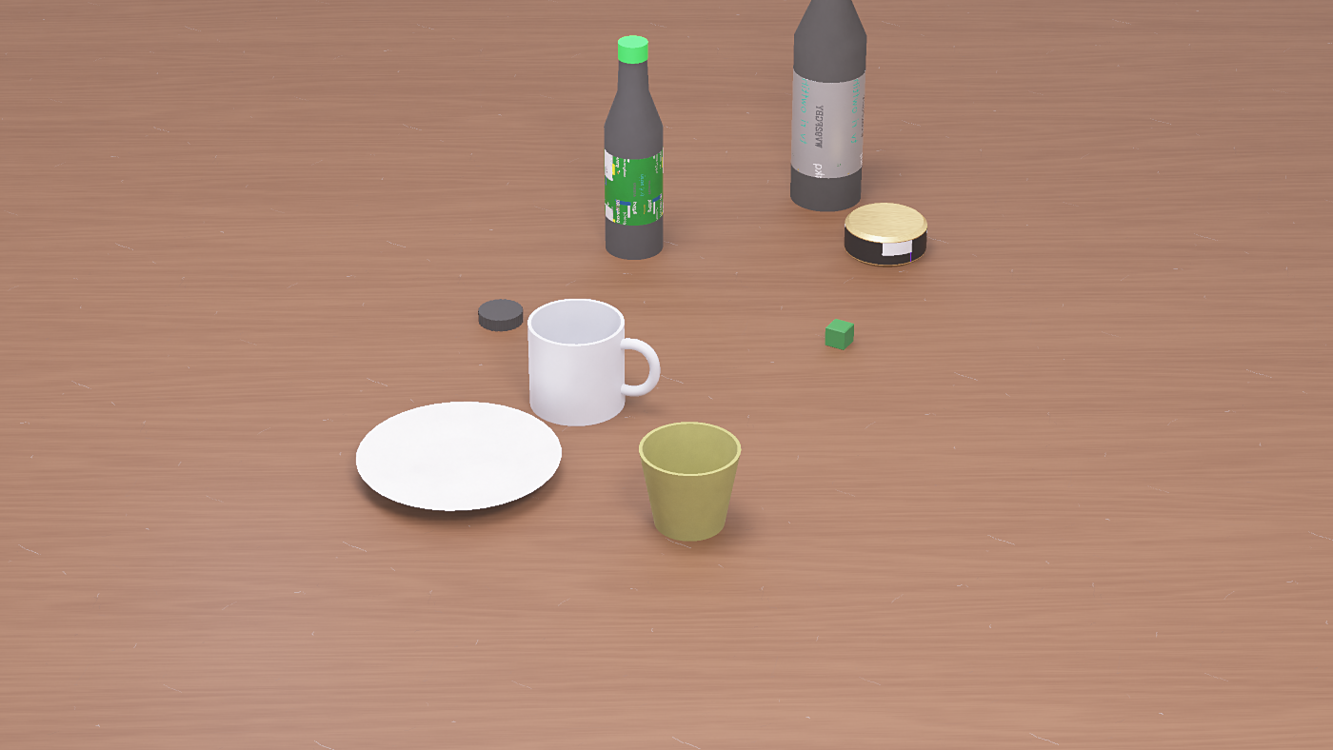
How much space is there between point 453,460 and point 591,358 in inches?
6.21

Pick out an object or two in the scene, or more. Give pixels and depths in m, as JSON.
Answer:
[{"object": "block", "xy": [839, 334], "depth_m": 2.770}, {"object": "mug", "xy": [582, 362], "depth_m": 2.621}]

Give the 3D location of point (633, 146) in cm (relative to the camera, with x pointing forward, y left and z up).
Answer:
(287.2, 3.3, 23.1)

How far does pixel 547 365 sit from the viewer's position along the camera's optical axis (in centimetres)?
263.2

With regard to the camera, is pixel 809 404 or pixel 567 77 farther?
pixel 567 77

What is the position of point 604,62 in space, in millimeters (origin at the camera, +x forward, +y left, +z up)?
(3365, 74, 369)

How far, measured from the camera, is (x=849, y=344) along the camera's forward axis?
278.5 cm

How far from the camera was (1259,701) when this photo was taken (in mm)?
2289

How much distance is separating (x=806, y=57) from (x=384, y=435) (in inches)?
25.70

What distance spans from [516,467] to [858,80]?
0.642 meters

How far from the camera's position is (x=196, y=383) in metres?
2.724

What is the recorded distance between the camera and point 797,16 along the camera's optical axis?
3.482 m

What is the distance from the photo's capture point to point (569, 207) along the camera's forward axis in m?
3.040

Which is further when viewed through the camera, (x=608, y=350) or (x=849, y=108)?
(x=849, y=108)

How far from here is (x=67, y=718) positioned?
227.1cm

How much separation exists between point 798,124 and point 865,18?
0.518m

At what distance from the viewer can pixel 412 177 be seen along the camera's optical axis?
10.180 feet

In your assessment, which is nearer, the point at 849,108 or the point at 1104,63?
the point at 849,108
